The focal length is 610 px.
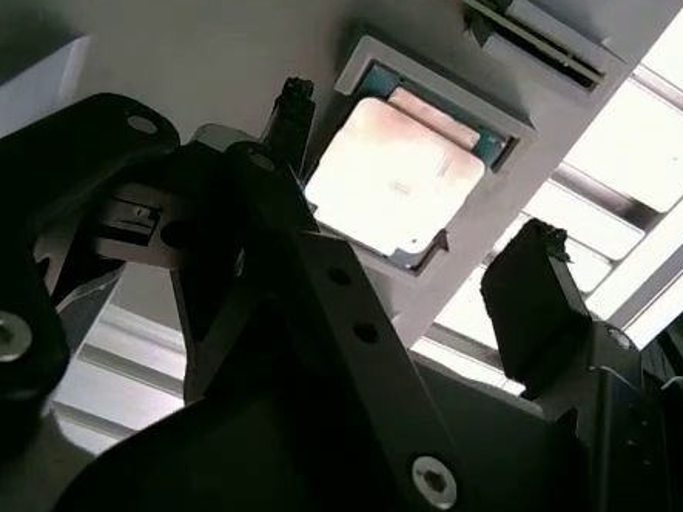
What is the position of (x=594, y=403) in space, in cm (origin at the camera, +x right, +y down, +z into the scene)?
(3.8, 2.2, 9.1)

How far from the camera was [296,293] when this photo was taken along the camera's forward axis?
8.5 cm

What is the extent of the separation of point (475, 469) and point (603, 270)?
168 millimetres

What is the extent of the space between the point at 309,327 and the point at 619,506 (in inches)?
1.70

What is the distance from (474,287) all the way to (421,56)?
0.093 meters

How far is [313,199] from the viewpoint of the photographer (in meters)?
0.185

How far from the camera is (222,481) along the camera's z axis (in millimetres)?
63

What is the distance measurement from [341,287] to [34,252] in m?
0.039

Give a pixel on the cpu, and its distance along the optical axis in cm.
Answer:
(395, 176), 17.8 cm

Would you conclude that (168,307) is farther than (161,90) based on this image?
Yes

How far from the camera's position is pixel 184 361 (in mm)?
257

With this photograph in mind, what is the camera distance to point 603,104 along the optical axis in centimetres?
17.6

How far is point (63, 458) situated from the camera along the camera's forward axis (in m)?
0.064

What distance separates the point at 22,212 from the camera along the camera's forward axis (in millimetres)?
78

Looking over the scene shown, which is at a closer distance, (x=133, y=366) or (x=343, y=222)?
(x=343, y=222)

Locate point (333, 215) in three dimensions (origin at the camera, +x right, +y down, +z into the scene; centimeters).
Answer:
(-0.2, -1.3, 18.8)

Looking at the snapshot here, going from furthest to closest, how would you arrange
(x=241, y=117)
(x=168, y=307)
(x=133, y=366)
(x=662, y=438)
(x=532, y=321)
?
(x=133, y=366) → (x=168, y=307) → (x=241, y=117) → (x=532, y=321) → (x=662, y=438)

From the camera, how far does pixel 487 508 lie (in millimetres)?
70
